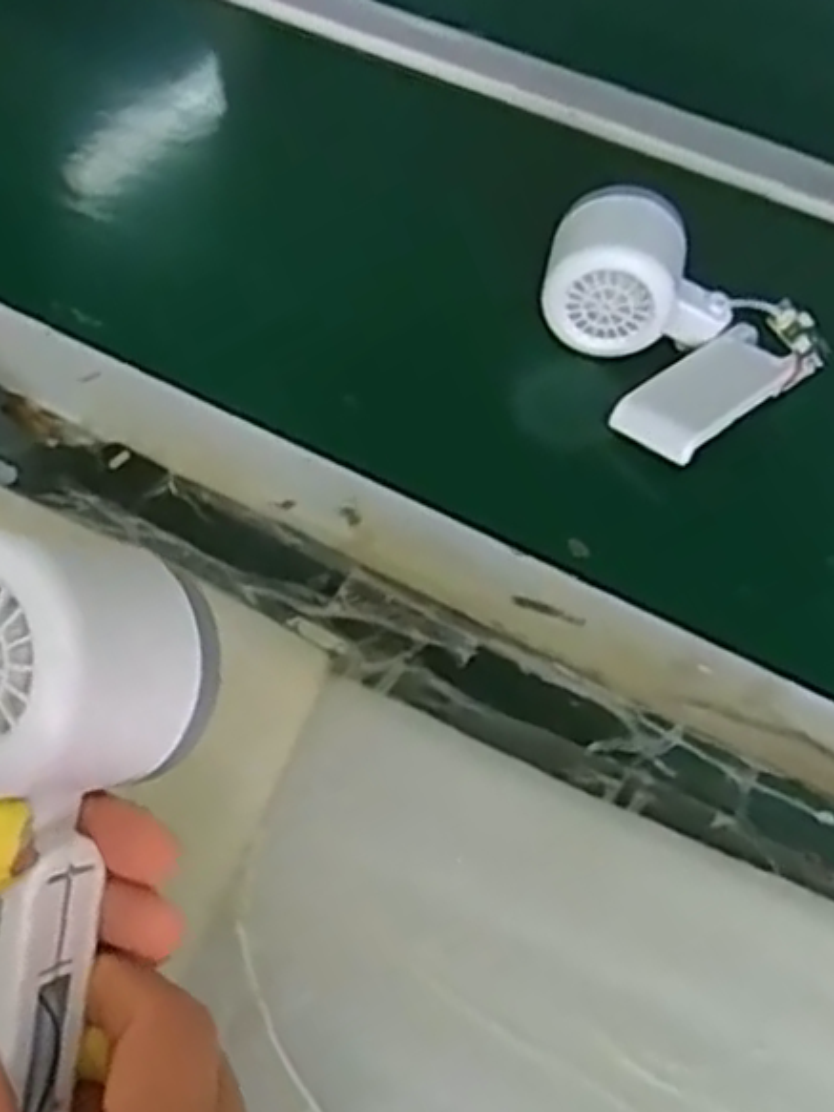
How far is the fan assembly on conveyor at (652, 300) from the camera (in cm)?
51.7
